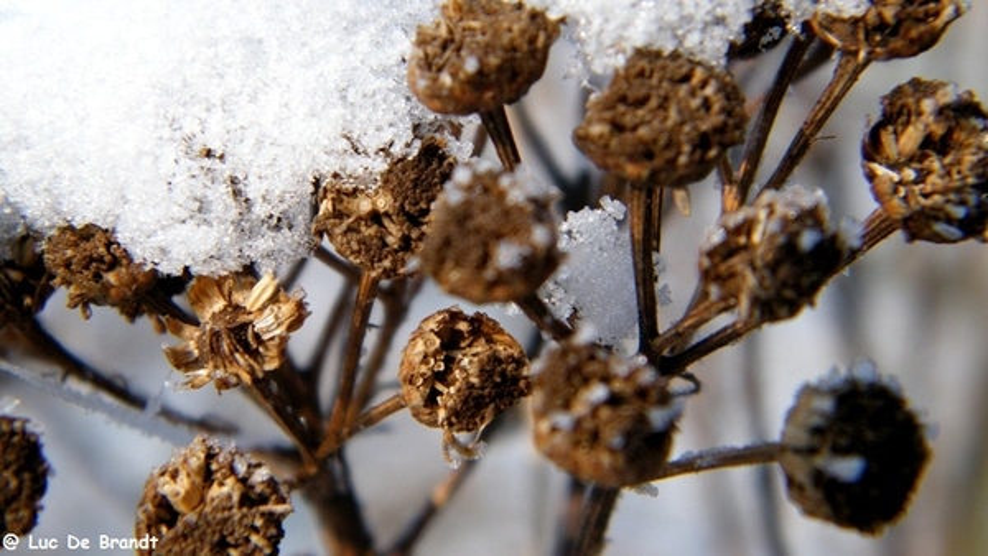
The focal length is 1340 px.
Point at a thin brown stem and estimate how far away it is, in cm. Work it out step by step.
Position in the image: (351, 359)
Opposite edges: (328, 453), (371, 273)
Apparent size = √((371 - 328)² + (453 - 273)²) = 185 px
Actual size ≈ 1.1 cm
Depth = focal length × actual size / apparent size = 1340 × 1.1 / 185 = 8.0 cm
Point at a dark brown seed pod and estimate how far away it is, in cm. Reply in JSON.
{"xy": [853, 449], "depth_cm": 6.5}
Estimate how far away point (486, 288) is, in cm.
6.1
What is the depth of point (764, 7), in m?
0.073
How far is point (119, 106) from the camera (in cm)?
7.7
